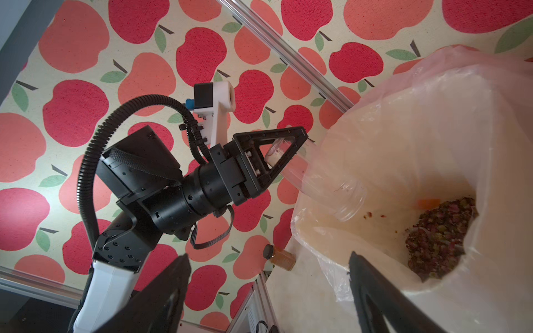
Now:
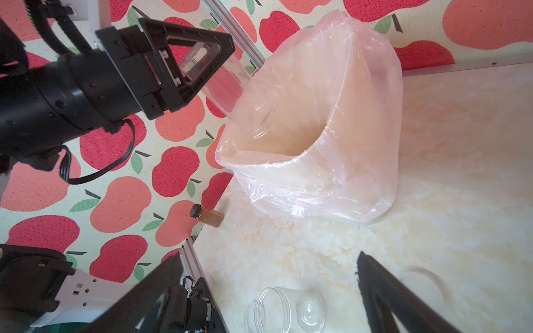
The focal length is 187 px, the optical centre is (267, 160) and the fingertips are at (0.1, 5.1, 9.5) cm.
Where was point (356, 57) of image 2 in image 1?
[506, 132]
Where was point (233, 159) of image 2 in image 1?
[311, 238]
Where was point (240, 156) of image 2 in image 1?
[320, 234]
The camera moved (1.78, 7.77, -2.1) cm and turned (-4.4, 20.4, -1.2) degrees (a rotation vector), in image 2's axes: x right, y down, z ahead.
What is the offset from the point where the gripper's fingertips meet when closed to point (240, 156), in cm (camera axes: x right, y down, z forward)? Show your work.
In image 1: (320, 234)
Lens distortion: small
With the camera's turn undone = (320, 234) rotated by (4.4, -20.4, 1.2) degrees = (250, 216)
Parallax in y = 216 − 156 = 60 px
Pixels from centre = 216 − 160 = 56 px
Depth = (focal length × move down − pixels from centre × move ahead) ÷ parallax = (187 × 7.77 − 56 × (-2.1)) ÷ 60 = (1452.99 − (-117.6)) ÷ 60 = 1570.59 ÷ 60 = 26.2 cm
Right of the camera = (x − centre x) × depth ÷ focal length = (240 − 267) × 26.2 ÷ 187 = -3.8 cm
Down from the camera = (y − centre y) × depth ÷ focal length = (156 − 160) × 26.2 ÷ 187 = -0.6 cm
Offset = (right, down, depth) − fingertips = (-3.8, -0.6, 26.2) − (0.1, 5.1, 9.5) = (-3.9, -5.7, 16.7) cm
Is that point where the fingertips would close? no
